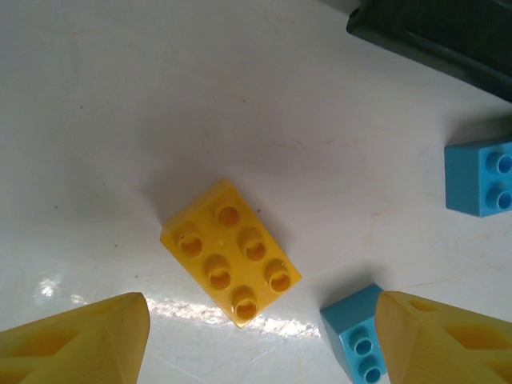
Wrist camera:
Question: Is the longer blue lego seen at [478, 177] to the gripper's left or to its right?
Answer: Right, judging by the image.

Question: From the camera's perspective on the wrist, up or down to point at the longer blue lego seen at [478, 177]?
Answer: Shift up.

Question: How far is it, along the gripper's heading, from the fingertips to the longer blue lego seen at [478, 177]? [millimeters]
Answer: Estimated 57 millimetres.

